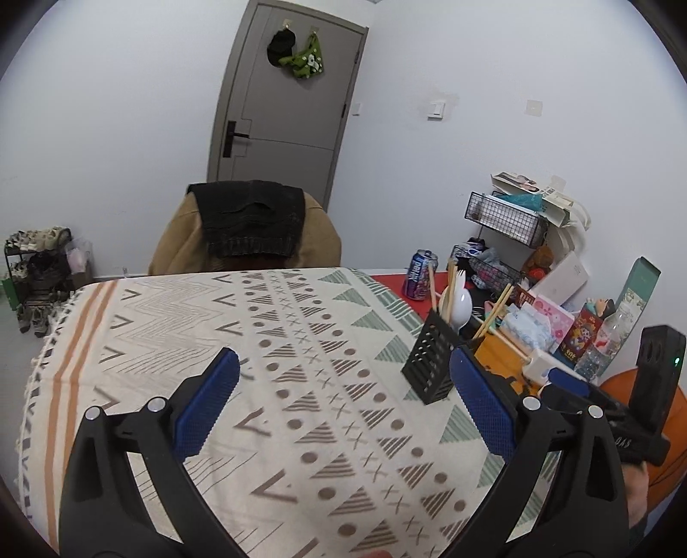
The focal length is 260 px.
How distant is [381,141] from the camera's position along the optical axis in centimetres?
135.7

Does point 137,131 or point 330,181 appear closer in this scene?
point 137,131

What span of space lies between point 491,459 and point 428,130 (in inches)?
49.45

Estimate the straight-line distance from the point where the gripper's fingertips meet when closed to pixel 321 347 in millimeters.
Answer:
283

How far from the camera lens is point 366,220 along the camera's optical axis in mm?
1541

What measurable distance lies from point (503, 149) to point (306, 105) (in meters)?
1.280

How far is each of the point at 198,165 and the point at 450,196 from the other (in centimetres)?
142.0

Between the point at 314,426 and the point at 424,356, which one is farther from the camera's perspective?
the point at 424,356

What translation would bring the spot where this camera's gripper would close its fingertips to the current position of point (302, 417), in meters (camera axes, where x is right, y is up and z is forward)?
(-0.049, -0.135, 0.150)

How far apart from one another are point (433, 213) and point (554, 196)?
1.950 ft

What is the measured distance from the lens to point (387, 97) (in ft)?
4.146

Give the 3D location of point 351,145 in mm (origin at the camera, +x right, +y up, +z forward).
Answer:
(56, 872, 1621)

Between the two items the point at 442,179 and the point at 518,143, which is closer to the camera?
the point at 518,143

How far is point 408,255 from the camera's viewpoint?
1.273m

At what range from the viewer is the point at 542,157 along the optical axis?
0.636 meters

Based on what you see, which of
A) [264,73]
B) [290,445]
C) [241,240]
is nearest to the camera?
[290,445]

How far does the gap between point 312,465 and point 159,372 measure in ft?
0.732

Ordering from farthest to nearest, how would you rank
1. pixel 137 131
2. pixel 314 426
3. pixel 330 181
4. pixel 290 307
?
pixel 330 181 → pixel 137 131 → pixel 290 307 → pixel 314 426

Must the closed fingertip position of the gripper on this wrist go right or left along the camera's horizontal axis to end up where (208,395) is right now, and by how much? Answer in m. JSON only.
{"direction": "left", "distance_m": 0.048}

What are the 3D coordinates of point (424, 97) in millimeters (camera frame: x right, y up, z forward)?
(401, 878, 1044)

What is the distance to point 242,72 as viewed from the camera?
3.810 feet

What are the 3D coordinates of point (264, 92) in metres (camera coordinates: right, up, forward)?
(-0.488, 1.141, 1.301)

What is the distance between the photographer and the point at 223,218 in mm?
572

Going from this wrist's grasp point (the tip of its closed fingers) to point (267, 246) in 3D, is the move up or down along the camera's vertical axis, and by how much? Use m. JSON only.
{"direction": "up", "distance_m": 0.105}

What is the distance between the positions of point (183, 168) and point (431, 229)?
145.2cm

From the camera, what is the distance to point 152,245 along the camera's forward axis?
1.403 m

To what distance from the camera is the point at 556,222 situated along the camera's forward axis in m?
0.559
